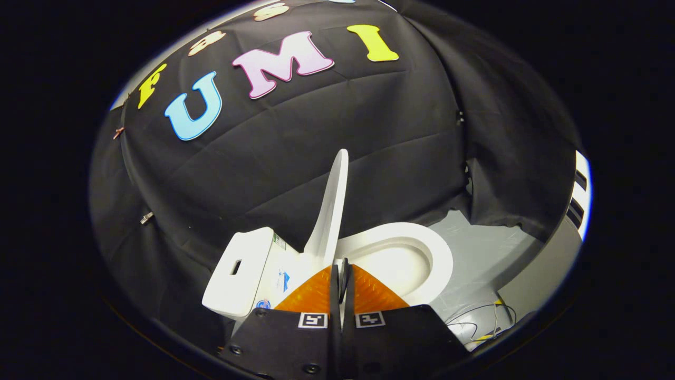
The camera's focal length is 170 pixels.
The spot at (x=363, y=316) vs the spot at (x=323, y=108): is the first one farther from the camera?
No.
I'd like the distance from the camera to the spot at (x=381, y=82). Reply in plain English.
The depth is 56.3 centimeters.
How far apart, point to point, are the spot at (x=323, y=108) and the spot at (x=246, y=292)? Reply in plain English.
Looks like 73.0 centimeters.
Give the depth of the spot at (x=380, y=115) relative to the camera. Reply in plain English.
Around 64.2 centimeters.
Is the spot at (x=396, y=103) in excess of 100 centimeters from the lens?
No.
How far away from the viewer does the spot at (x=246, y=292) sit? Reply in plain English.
I'd estimate 30.3 centimeters.
